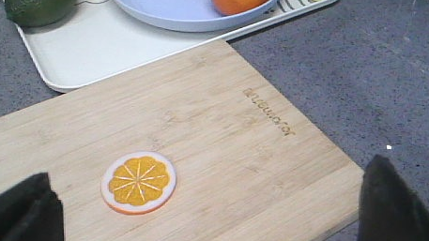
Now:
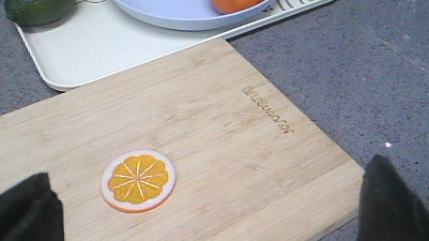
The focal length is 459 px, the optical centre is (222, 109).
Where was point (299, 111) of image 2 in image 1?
[300, 113]
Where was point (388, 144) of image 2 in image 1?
[389, 147]
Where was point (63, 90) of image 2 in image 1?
[64, 91]
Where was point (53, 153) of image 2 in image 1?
[54, 154]
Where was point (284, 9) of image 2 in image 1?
[285, 11]
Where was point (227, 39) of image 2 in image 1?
[228, 41]
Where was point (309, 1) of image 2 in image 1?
[310, 3]
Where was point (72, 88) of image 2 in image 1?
[73, 89]
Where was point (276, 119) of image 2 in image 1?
[277, 121]
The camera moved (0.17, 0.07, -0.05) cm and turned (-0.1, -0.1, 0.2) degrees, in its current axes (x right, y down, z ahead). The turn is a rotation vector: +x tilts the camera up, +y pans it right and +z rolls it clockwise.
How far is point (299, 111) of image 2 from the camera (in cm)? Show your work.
In image 1: (300, 113)
Lens distortion: small
With the camera's turn undone = (300, 113) rotated by (0.1, 0.1, -0.2) degrees = (301, 112)
Shift in x = 301 - 299 = 2 px, too small to triangulate
Depth by eye: about 41.1 cm
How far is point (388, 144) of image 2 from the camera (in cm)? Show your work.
In image 1: (389, 147)
Lens distortion: small
With the camera's turn undone = (389, 147) rotated by (0.1, 0.1, -0.2) degrees = (390, 146)
Shift in x = 390 - 388 = 2 px, too small to triangulate
Depth by eye: about 39.7 cm
